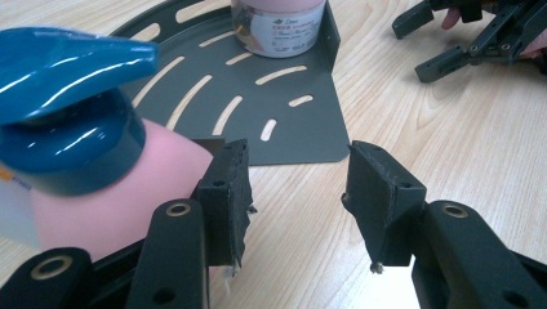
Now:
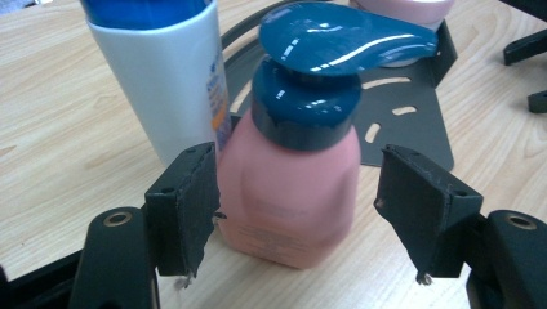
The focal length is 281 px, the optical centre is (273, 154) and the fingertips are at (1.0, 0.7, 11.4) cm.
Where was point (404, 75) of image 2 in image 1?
[300, 63]
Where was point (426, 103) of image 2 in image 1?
[322, 89]
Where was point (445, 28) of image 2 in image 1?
[329, 11]
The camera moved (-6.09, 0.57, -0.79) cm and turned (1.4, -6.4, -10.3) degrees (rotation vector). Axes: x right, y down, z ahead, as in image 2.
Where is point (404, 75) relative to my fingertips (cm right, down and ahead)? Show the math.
Match in image 1: (300, 63)
Lens distortion: small
With the camera's turn undone = (300, 63) rotated by (-1.4, 6.4, 10.3) degrees = (347, 78)
Shift in x = 347 - 404 = -57 px
Pixels from centre = 347 - 273 = 74 px
Depth = (focal length * move right - pixels from centre * move ahead) / shift = (281 * (-6.09) - 74 * (-0.79)) / (-57) = (-1711.29 - (-58.46)) / (-57) = -1652.83 / (-57) = 29.0 cm
Right of the camera ≈ 13.6 cm
Down from the camera ≈ -8.3 cm
From the fingertips = (right, down, depth) - fingertips = (13.6, -8.3, 29.0) - (1.0, 0.7, 11.4) = (12.6, -9.0, 17.6) cm
Between the fingers? no
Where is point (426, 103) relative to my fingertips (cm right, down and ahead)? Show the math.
Match in image 1: (322, 89)
Lens distortion: small
With the camera's turn undone = (322, 89) rotated by (-1.4, 6.4, 10.3) degrees = (365, 107)
Shift in x = 365 - 426 = -61 px
Pixels from centre = 365 - 273 = 92 px
Depth = (focal length * move right - pixels from centre * move ahead) / shift = (281 * (-6.09) - 92 * (-0.79)) / (-61) = (-1711.29 - (-72.68)) / (-61) = -1638.61 / (-61) = 26.9 cm
Right of the camera = (x - centre x) * depth / focal length = (426 - 273) * 26.9 / 281 = 14.6 cm
Down from the camera = (y - centre y) * depth / focal length = (103 - 154) * 26.9 / 281 = -4.9 cm
From the fingertips = (right, down, depth) - fingertips = (14.6, -4.9, 26.9) - (1.0, 0.7, 11.4) = (13.6, -5.6, 15.5) cm
Between the fingers? no
